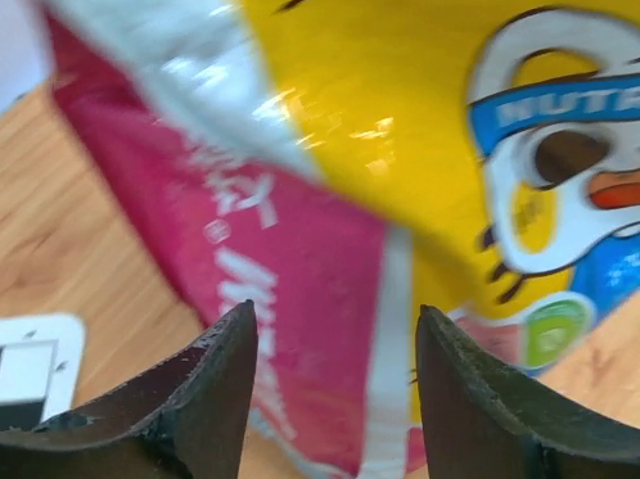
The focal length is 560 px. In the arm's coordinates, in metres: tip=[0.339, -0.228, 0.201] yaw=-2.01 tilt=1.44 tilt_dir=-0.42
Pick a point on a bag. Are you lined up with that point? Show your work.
Bag: pixel (386, 117)
Spot straight below the gripper: (358, 374)
Offset right in the picture: about 0.018 m
Offset up in the picture: about 0.028 m
Picture right, in the arm's axes = (cos(yaw), sin(yaw)) = (cos(-2.01), sin(-2.01)) = (-0.425, -0.905)
Picture up, in the arm's axes = (-sin(yaw), cos(yaw)) = (0.905, -0.425)
Move = offset right * picture right + offset up * picture up = 0.018 * (-0.425, -0.905) + 0.028 * (0.905, -0.425) = (0.018, -0.028) m
New position = tip + move = (0.339, -0.228) + (0.018, -0.028) = (0.357, -0.256) m
Distance to move = sqrt(0.018^2 + (-0.028)^2) = 0.033 m
Lined up (within 0.02 m)? 0.033 >= 0.02, so no
